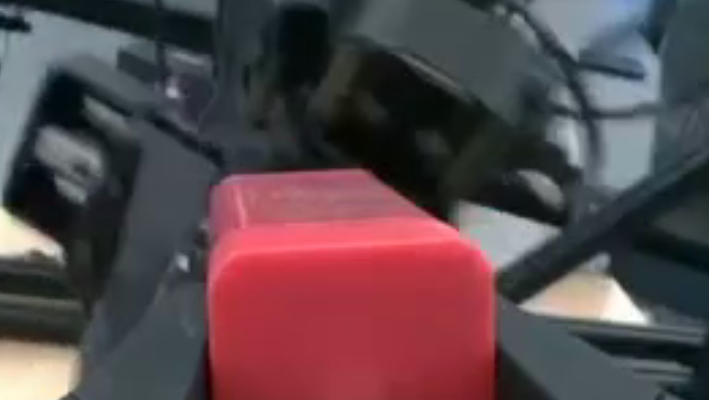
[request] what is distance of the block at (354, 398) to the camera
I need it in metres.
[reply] I'd estimate 0.086 m.
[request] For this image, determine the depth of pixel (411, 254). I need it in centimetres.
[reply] It's about 8.6 cm away.
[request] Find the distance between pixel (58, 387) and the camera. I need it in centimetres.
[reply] Roughly 52.7 cm.
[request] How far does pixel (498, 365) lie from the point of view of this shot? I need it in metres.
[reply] I'd say 0.089 m.
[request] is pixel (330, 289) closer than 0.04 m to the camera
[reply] nope
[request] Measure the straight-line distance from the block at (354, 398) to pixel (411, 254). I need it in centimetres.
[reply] 1.5 cm or so.
